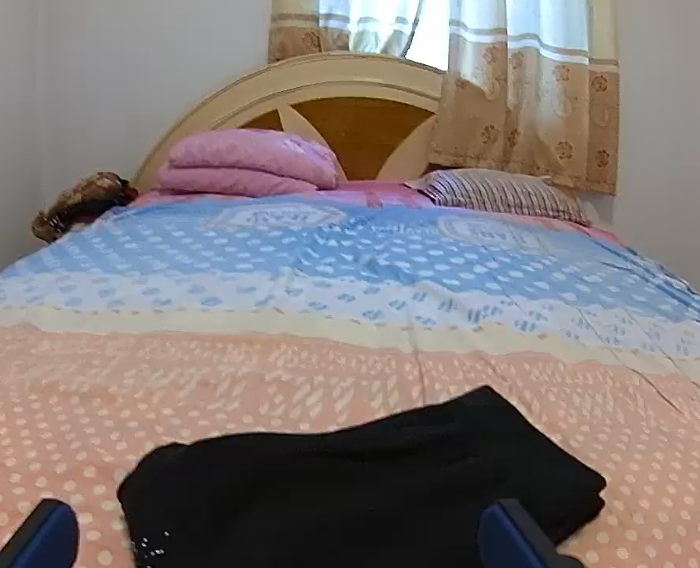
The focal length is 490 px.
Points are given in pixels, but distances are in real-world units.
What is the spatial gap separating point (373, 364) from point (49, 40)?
2.274m

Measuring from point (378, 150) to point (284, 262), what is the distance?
4.061 ft

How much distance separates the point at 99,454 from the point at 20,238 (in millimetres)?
1970

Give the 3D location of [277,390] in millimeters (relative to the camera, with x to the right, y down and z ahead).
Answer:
(-68, 100, 444)

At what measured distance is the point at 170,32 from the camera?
1809 millimetres

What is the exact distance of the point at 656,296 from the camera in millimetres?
881

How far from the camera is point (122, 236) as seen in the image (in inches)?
39.76

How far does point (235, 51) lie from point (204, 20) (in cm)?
20.7

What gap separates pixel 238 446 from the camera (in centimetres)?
27.6

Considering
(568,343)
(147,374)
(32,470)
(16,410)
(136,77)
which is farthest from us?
(136,77)

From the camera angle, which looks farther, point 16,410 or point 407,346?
point 407,346

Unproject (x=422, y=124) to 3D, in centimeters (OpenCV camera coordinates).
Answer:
(30.3, -64.8, 188.7)

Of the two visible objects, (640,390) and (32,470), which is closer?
(32,470)

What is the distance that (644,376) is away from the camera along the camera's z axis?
1.714 feet

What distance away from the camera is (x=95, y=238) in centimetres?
99.6

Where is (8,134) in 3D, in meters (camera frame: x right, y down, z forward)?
(-1.414, -0.721, 1.650)

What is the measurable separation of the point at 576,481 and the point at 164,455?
266 mm

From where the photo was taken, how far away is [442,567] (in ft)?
0.738

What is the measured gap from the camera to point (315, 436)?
30.1 centimetres

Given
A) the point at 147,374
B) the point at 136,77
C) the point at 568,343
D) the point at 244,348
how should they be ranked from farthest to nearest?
the point at 136,77, the point at 568,343, the point at 244,348, the point at 147,374

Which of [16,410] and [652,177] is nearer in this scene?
[16,410]

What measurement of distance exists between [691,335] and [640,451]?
474mm

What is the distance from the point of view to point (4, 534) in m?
0.229
